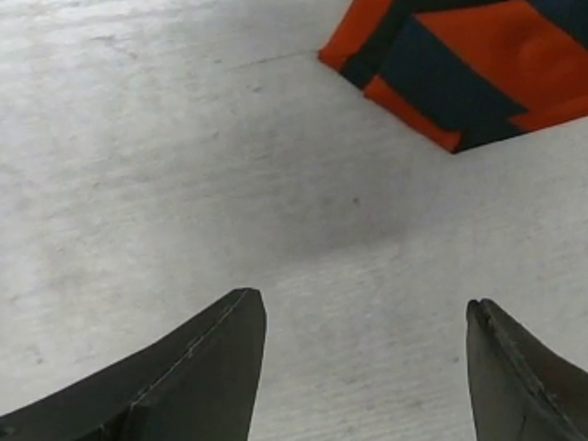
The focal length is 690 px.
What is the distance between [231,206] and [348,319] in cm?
5.2

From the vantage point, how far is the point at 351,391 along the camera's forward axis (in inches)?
8.90

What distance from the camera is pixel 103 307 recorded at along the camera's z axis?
0.212 m

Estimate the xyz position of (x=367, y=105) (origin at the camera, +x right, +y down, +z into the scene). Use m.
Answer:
(0.022, -0.034, 0.201)

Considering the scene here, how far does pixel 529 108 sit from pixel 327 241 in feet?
0.238

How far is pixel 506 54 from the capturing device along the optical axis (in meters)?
0.188

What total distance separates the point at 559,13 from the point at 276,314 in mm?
122

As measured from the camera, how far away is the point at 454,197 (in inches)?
8.26

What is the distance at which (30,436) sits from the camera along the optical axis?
0.076 meters

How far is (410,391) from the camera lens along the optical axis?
22.8cm

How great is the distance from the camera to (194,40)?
0.193m

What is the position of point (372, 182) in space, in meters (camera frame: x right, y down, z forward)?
(0.024, -0.012, 0.207)

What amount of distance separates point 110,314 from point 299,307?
0.056 meters

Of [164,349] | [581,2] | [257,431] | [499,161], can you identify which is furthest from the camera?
[257,431]

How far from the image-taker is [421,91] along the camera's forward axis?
0.623 feet

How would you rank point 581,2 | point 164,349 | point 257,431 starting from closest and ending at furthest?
point 164,349
point 581,2
point 257,431

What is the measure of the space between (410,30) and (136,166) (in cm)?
8.5

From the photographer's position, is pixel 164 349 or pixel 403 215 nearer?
pixel 164 349

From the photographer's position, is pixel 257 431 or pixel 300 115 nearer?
pixel 300 115

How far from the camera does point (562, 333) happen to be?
22.6 cm

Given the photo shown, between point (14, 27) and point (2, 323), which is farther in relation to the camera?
point (2, 323)

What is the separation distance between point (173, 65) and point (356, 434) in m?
0.132

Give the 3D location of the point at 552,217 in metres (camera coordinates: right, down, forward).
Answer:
(0.084, -0.001, 0.214)
